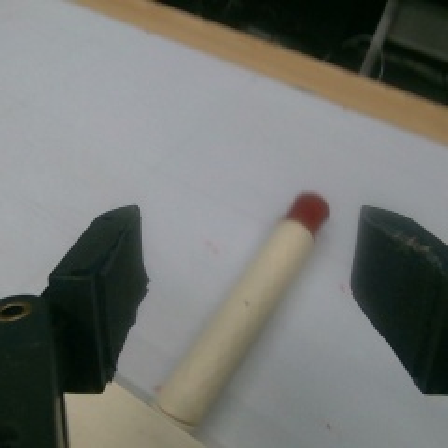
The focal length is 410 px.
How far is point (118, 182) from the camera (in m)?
0.255
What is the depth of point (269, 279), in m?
0.215
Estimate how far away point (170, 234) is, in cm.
23.2
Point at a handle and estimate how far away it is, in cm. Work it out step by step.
Position in the image: (241, 308)
Endpoints: (228, 295), (265, 320)
Apparent span = √((265 − 228)² + (320 − 295)²) = 45 px
Physical span ≈ 2.2 cm
Depth = focal length × physical span ÷ apparent span = 410 × 2.2 ÷ 45 = 20.0 cm
